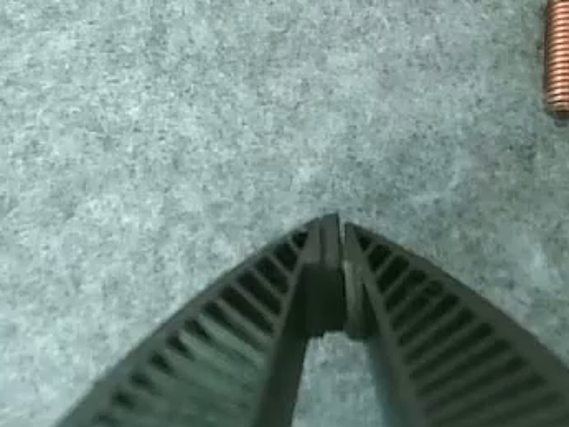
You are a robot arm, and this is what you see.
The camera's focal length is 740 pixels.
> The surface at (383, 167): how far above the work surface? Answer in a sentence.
It's 0 in up.
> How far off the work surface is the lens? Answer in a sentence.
The camera is at 6 in.
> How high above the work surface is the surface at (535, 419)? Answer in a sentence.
It's 3 in up.
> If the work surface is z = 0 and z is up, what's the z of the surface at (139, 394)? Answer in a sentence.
It's 3 in up.
